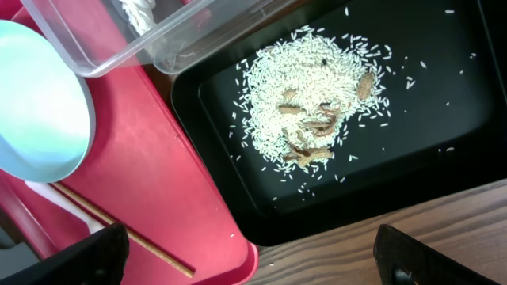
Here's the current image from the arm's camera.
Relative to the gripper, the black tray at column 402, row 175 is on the right.
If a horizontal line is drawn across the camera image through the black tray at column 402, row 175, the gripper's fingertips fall below it.
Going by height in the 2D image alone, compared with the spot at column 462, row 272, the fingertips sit higher.
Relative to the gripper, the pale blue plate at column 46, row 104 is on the left.
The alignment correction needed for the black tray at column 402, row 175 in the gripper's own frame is 14.5 cm right and 6.1 cm down.
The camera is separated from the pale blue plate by 30.0 cm.
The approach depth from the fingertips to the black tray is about 14.0 cm.
